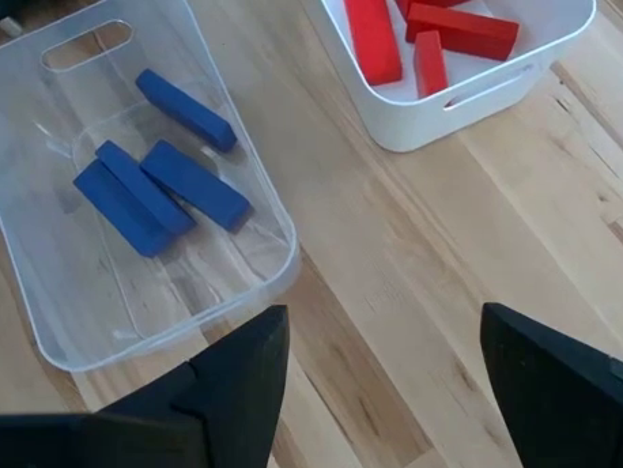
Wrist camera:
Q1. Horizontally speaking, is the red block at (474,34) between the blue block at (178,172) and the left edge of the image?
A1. no

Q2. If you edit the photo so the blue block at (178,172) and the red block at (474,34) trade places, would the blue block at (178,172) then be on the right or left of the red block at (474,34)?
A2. right

